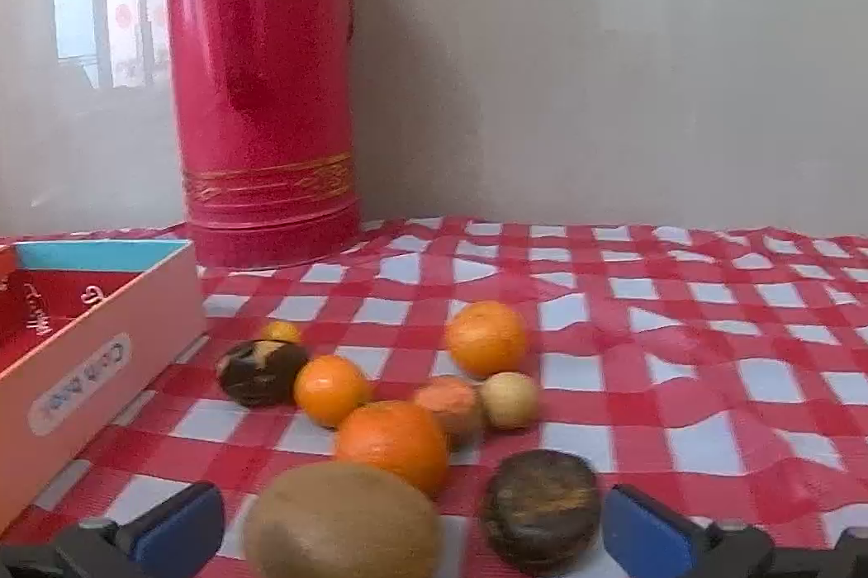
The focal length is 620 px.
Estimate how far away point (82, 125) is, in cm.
59.2
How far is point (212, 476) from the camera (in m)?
0.242
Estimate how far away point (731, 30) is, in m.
0.452
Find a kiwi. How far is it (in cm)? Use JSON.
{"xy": [343, 552], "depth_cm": 16.1}
